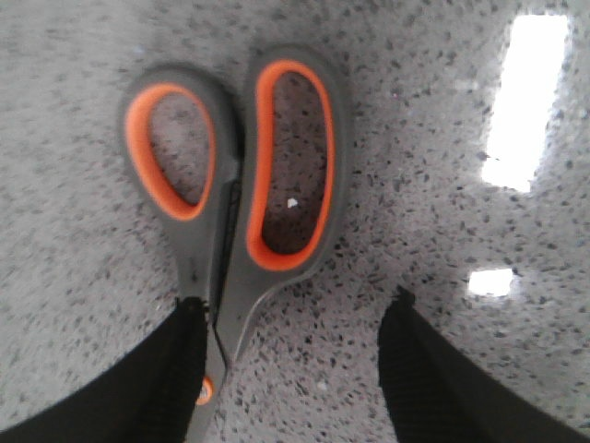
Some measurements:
What distance separates pixel 205,405 from the camera? Its depth is about 17.0 cm.
Checking: how far is pixel 472,354 from my camera right now? Maybe 14.7 cm.
If I'm looking through this camera, how far away is pixel 293,418? Its depth is about 16.8 cm.
Based on this photo, what's the distance between the scissors near 234,176 and pixel 36,65? Approximately 8.6 cm.
Tell me the distance from the viewpoint to pixel 88,85. Depth: 16.1 cm.
Roughly how far is pixel 53,317 from pixel 369,348 in the actual scene? About 12.7 cm, straight-line.
Answer this for the image: pixel 53,317 closer to the camera than pixel 369,348? Yes or no? No
How far does the camera sit from the scissors near 234,176? Looks like 14.5 cm.
